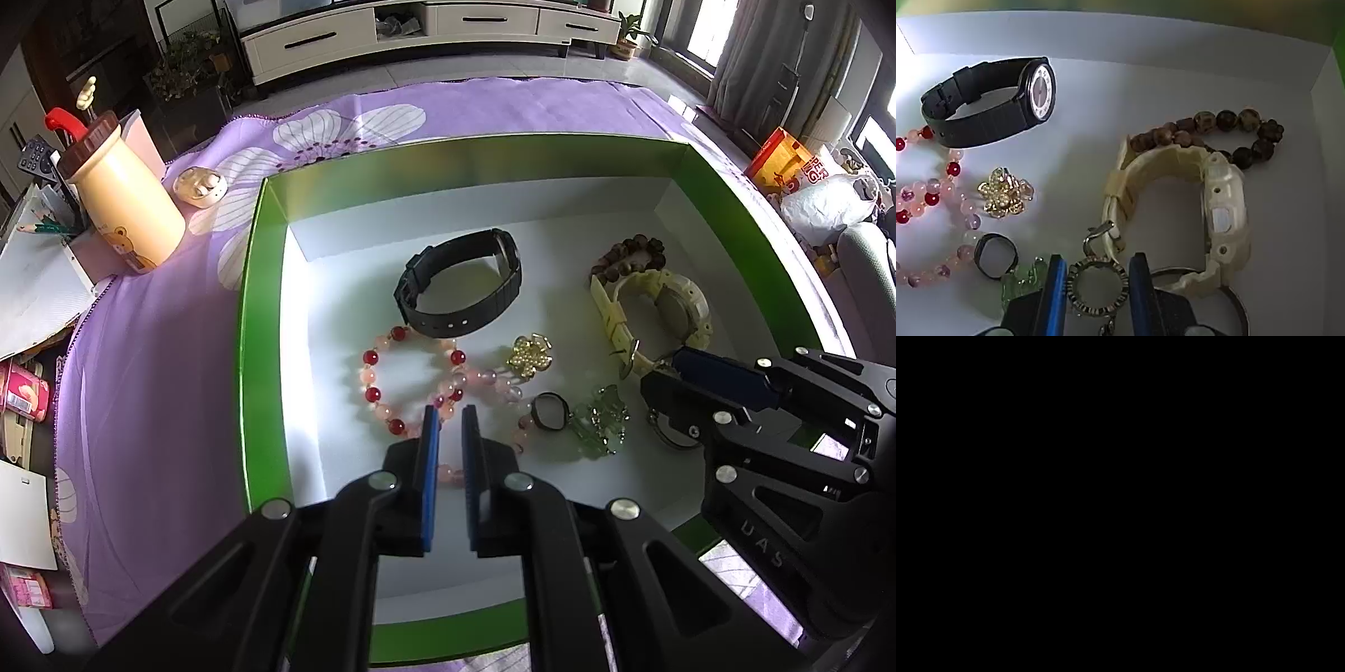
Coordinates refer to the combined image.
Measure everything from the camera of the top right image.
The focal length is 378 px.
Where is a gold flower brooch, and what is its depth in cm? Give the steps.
Location: (1004, 192)
Opposite edges: (982, 181), (1024, 210)
Span in pixels = √((1024 − 982)² + (210 − 181)²) = 51 px
Real span ≈ 2.4 cm
Distance = focal length × real span / span in pixels = 378 × 2.4 / 51 = 17.8 cm
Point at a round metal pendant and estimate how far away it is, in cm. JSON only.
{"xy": [1098, 286], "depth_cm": 15.7}
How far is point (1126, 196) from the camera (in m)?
0.162
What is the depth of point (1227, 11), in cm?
16.9
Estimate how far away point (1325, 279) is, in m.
0.146
